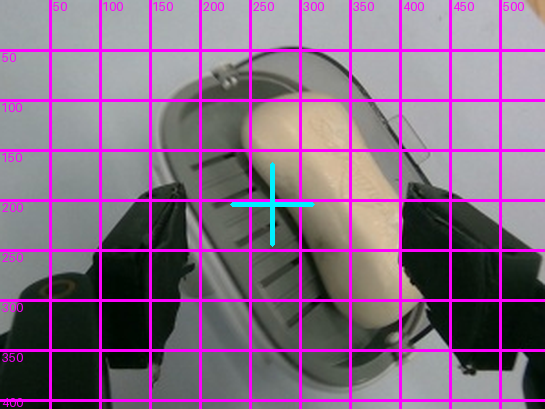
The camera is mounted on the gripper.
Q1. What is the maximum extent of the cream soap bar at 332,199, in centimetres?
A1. 9.1cm

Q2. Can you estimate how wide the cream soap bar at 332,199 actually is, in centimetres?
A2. 3.7cm

